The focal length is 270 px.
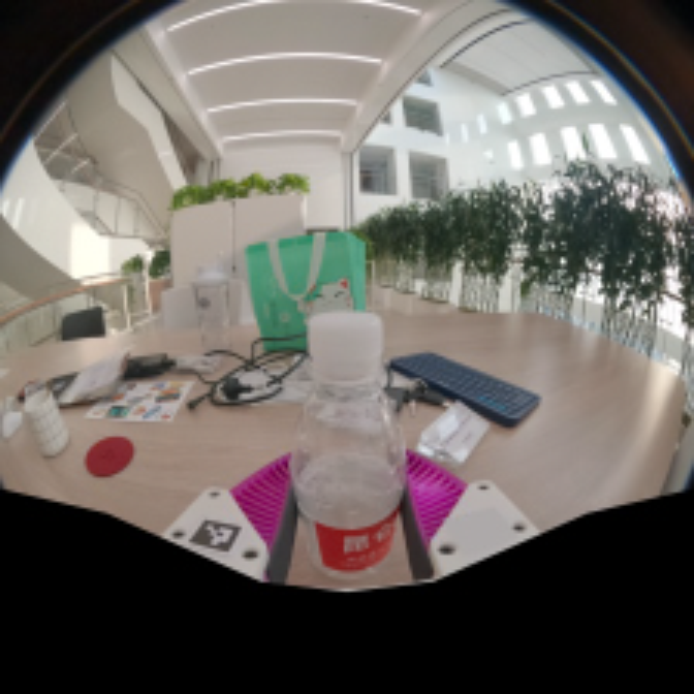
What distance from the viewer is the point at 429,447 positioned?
264mm

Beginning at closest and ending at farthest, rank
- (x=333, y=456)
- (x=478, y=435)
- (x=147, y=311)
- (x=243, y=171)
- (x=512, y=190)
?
1. (x=333, y=456)
2. (x=478, y=435)
3. (x=512, y=190)
4. (x=147, y=311)
5. (x=243, y=171)

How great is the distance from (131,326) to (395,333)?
139.48 inches

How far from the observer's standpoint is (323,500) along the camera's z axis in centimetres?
9.7

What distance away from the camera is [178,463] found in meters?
0.235

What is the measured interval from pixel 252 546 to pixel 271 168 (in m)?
7.042

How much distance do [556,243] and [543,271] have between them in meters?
0.307

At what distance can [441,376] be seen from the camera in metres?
0.446

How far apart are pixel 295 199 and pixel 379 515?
3.095m

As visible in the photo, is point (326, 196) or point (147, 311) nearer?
point (147, 311)

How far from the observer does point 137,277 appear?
8.198 ft

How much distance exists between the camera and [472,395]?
0.378 metres

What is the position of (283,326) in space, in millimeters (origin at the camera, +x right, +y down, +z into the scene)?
(-143, -41, 581)

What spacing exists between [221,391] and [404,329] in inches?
22.27

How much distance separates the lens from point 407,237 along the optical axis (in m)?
3.890

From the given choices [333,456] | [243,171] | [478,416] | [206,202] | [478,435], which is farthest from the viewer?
[243,171]

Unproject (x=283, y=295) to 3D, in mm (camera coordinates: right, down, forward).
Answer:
(-139, -106, 561)

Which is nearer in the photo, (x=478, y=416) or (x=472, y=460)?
(x=472, y=460)

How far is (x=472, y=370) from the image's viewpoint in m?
0.469

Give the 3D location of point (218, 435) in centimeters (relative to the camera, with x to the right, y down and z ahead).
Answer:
(-16.3, 11.2, 29.8)

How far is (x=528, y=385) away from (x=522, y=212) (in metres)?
2.505

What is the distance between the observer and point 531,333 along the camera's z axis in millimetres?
781
